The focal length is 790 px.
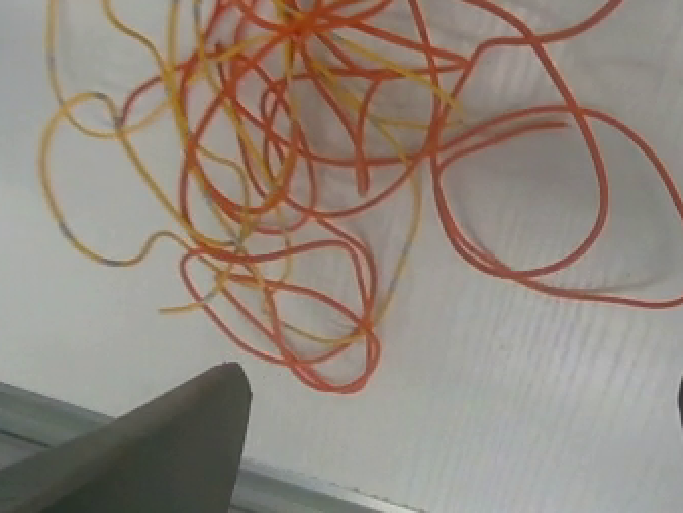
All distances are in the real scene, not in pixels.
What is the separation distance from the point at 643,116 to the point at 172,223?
6.26 inches

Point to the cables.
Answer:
(304,67)

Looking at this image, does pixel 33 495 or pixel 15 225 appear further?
pixel 15 225

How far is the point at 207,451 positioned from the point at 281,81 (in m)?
0.15

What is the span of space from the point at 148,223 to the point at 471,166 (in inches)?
4.47

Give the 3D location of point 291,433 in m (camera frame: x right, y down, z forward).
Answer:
(-0.016, 0.063, 0.293)

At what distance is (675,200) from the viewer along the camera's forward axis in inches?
9.18

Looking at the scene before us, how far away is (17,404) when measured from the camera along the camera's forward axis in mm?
327

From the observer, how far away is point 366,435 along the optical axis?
0.934 ft

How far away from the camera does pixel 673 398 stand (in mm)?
249

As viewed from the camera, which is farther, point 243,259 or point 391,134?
point 243,259

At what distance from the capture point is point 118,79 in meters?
0.28

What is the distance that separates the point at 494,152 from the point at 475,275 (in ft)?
0.13

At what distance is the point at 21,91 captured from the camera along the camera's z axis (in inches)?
11.33

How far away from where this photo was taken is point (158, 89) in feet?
0.90

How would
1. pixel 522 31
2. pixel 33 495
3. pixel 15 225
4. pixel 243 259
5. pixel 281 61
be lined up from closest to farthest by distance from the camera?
pixel 33 495
pixel 522 31
pixel 281 61
pixel 243 259
pixel 15 225

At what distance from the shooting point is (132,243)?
0.29m

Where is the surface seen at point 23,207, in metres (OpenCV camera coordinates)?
(-0.108, -0.017, 0.300)
